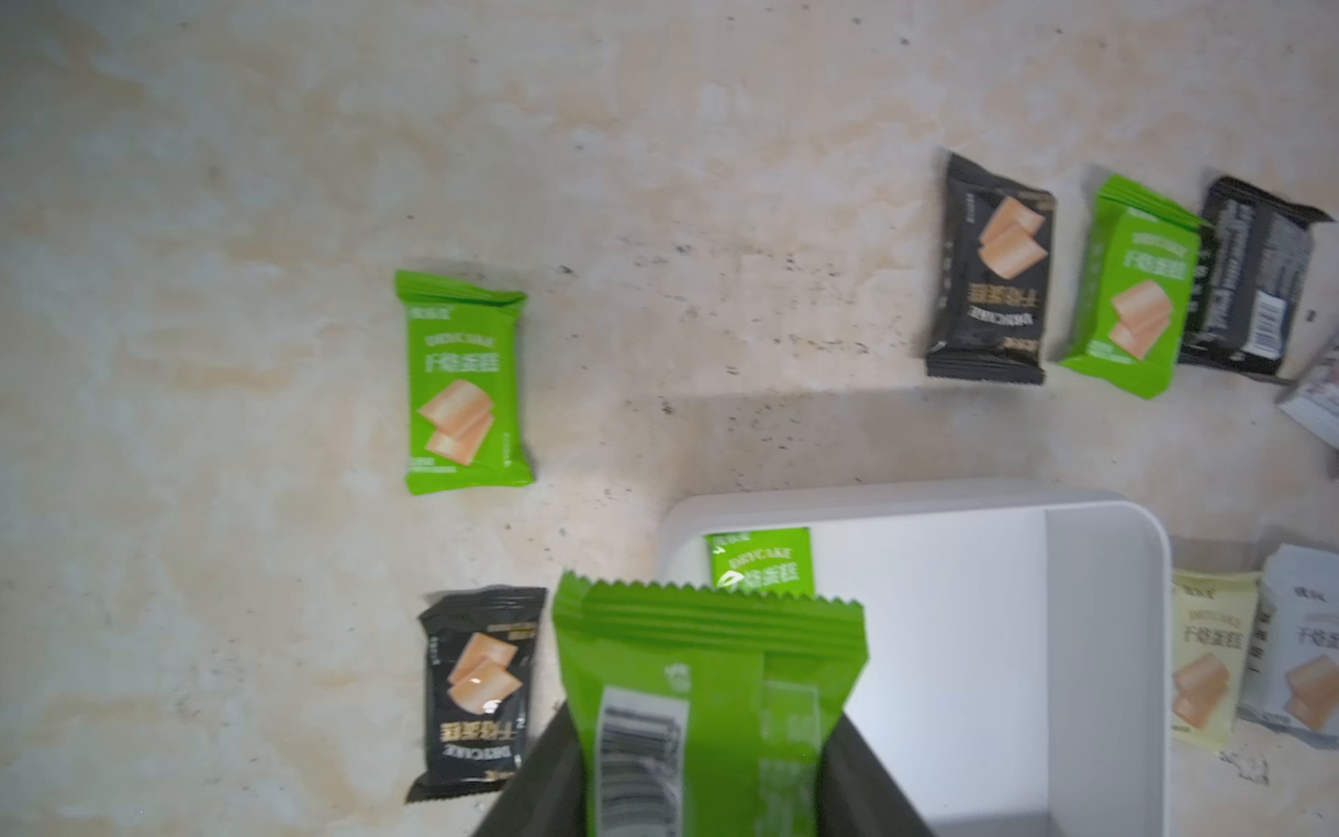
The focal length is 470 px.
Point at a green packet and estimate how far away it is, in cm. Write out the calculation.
Pixel: (709, 653)
Edge pixels: (568, 703), (833, 729)
Apparent size = √((833 − 568)² + (729 − 703)²) = 266 px
Actual size ≈ 3.8 cm
Depth = focal length × actual size / apparent size = 470 × 3.8 / 266 = 6.7 cm
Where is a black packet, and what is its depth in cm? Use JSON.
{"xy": [475, 695], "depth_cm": 19.0}
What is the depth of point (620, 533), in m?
0.192
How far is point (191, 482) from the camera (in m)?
0.177
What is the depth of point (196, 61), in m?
0.168
